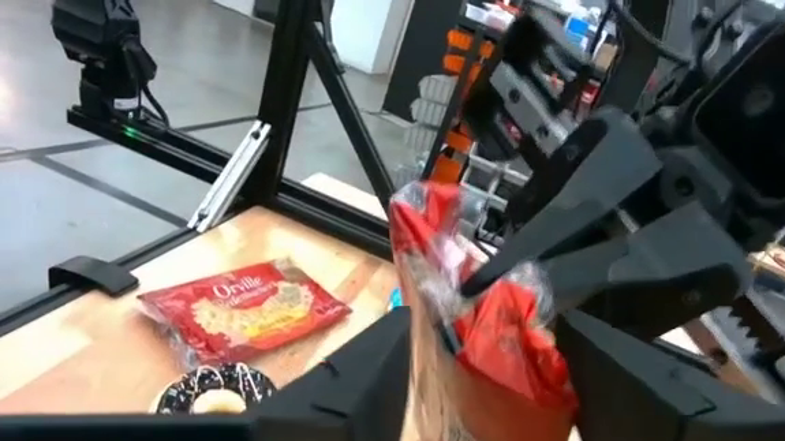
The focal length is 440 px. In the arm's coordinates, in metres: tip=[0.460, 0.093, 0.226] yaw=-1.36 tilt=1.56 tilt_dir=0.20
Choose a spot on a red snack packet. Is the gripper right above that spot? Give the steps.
Red snack packet: at (496, 397)
Where the gripper would land: (482, 322)
Gap right in the picture ≈ 0.004 m
Gap up in the picture ≈ -0.017 m
Picture right, in the arm's axes = (cos(yaw), sin(yaw)) = (cos(-1.36), sin(-1.36)) = (0.209, -0.978)
Picture up, in the arm's axes = (-sin(yaw), cos(yaw)) = (0.978, 0.209)
Move = gap right · picture right + gap up · picture up = 0.004 · (0.209, -0.978) + (-0.017) · (0.978, 0.209) = (-0.016, -0.007) m
Goal = tip + move = (0.460, 0.093) + (-0.016, -0.007) = (0.444, 0.086) m
Distance to move = √((-0.016)² + (-0.007)²) = 0.017 m
Lined up (within 0.02 m)? 0.017 < 0.02, so yes
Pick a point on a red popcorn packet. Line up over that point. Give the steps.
Red popcorn packet: at (232, 314)
Where the gripper would land: (482, 322)
Gap right in the picture ≈ -0.128 m
Gap up in the picture ≈ 0.229 m
Picture right, in the arm's axes = (cos(yaw), sin(yaw)) = (cos(-1.36), sin(-1.36)) = (0.209, -0.978)
Picture up, in the arm's axes = (-sin(yaw), cos(yaw)) = (0.978, 0.209)
Move = gap right · picture right + gap up · picture up = -0.128 · (0.209, -0.978) + 0.229 · (0.978, 0.209) = (0.197, 0.173) m
Goal = tip + move = (0.460, 0.093) + (0.197, 0.173) = (0.657, 0.266) m
Distance to move = √(0.197² + 0.173²) = 0.262 m
Lined up before the move (within 0.02 m)? 0.262 ≥ 0.02, so no
